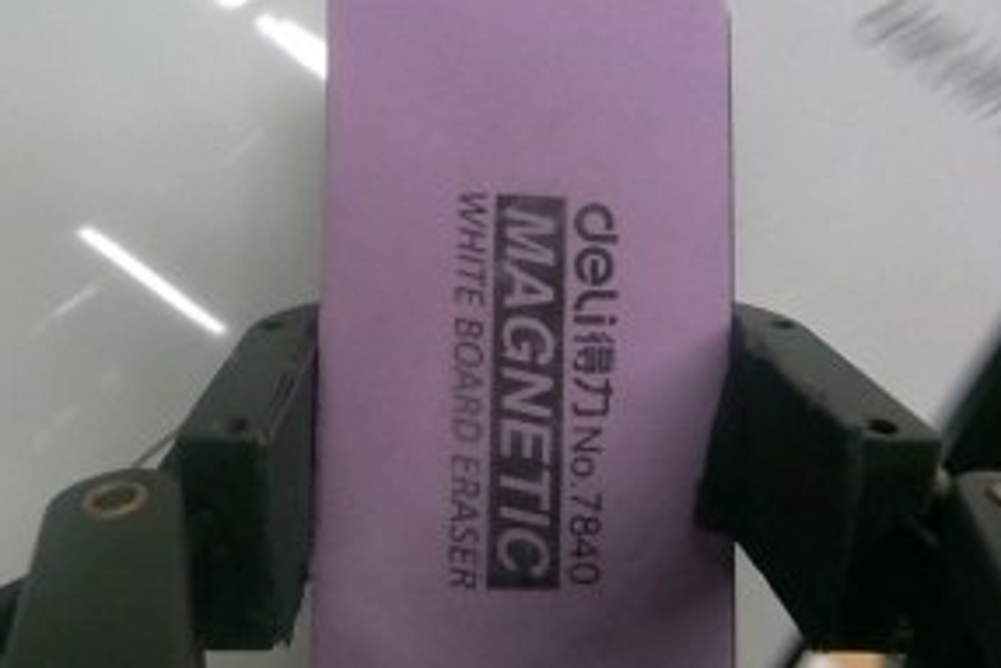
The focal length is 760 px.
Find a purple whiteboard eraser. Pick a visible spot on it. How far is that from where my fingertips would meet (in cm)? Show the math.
Where the fingertips would meet: pixel (510, 361), depth ≈ 11.2 cm
Purple whiteboard eraser: pixel (526, 606), depth ≈ 8.4 cm
Ahead = object depth - fingertip depth = 8.4 - 11.2 = -2.8 cm
Right of the fingertips ≈ 0.0 cm
Down from the fingertips ≈ 2.5 cm
Distance = √(ahead² + right² + down²) = √((-2.8)² + 0.0² + 2.5²) = 3.8 cm
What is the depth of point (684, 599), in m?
0.085
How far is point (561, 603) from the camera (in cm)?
8.4
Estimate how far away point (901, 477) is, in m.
0.065
